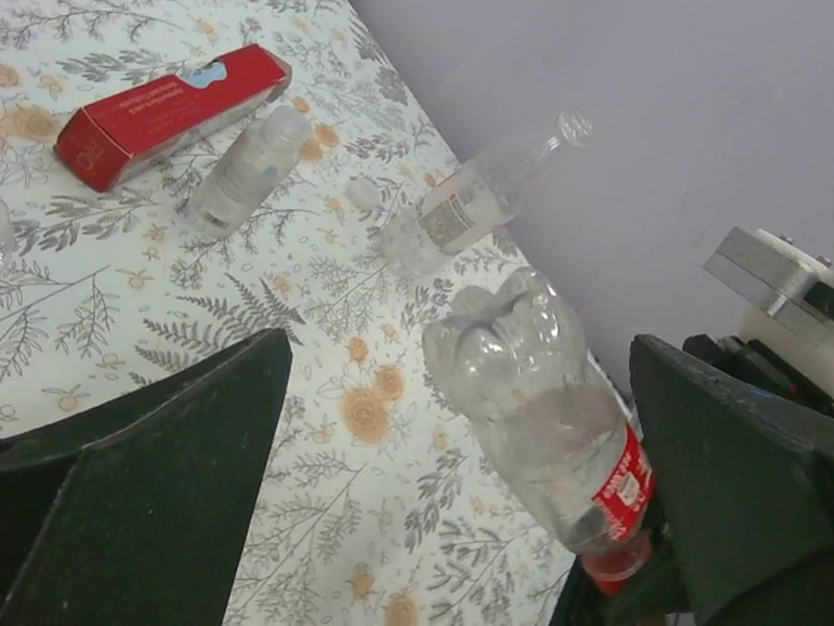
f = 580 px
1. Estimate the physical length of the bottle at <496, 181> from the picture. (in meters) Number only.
0.223
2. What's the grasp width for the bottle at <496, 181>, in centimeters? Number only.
6.2
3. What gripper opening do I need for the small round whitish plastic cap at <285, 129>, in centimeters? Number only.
2.6
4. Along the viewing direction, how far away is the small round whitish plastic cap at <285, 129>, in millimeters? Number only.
370
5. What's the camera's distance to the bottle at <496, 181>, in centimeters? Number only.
49.5
